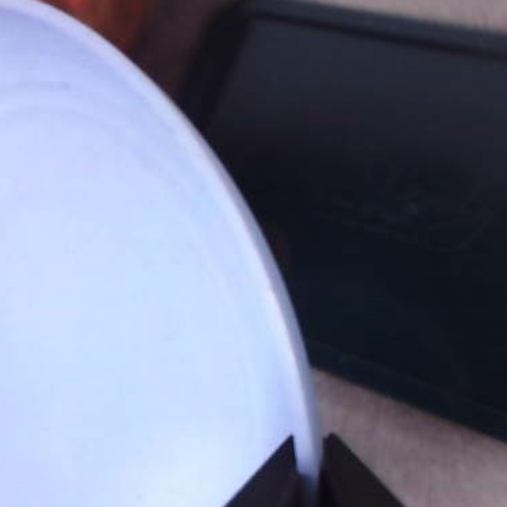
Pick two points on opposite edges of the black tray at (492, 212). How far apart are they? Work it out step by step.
True span ≈ 16.2 cm
Opposite edges: (431, 408), (490, 34)
Span in pixels = √((490 − 431)² + (408 − 34)²) = 379 px
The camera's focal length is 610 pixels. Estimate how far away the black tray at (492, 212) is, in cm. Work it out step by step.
Distance = focal length × true span / span in pixels = 610 × 16.2 / 379 = 26.1 cm
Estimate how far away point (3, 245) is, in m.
0.178
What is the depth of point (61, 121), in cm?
15.3
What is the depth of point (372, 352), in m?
0.262
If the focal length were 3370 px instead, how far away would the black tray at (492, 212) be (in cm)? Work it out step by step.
Distance = focal length × true span / span in pixels = 3370 × 16.2 / 379 = 144.0 cm
